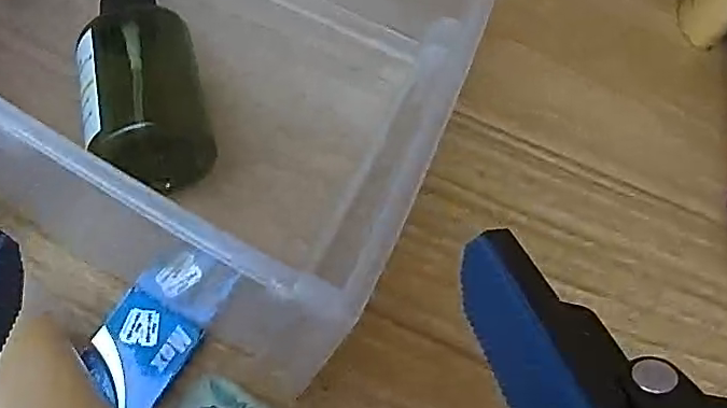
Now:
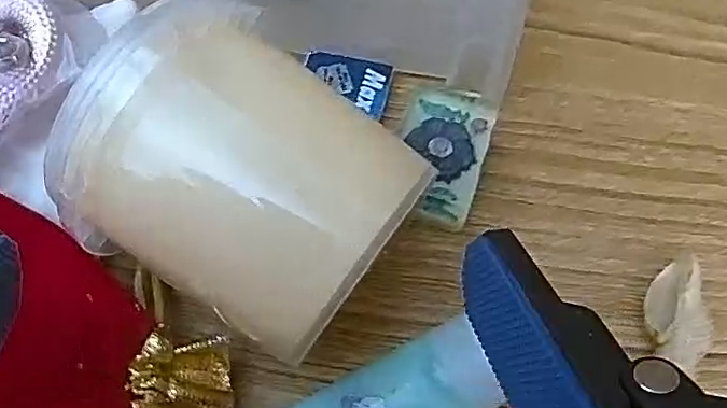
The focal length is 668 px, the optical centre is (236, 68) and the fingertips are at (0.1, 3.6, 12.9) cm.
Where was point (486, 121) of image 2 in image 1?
out of view
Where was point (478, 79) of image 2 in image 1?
[271, 384]
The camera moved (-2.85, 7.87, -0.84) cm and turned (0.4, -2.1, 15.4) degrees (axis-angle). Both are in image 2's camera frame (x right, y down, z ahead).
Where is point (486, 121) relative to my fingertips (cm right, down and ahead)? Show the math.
In image 1: out of view, so can't triangulate
Depth by eye ≈ 17.4 cm
Right of the camera ≈ 6.8 cm
Down from the camera ≈ 1.4 cm
Offset = (right, down, depth) - fingertips = (6.8, 1.4, 17.4) - (0.1, 3.6, 12.9) = (6.7, -2.2, 4.5) cm
Between the fingers? no
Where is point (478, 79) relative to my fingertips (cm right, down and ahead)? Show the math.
In image 1: (271, 384)
Lens distortion: too large to triangulate
Depth by eye ≈ 18.5 cm
Right of the camera ≈ 7.0 cm
Down from the camera ≈ 0.3 cm
Offset = (right, down, depth) - fingertips = (7.0, 0.3, 18.5) - (0.1, 3.6, 12.9) = (6.9, -3.3, 5.6) cm
Between the fingers? no
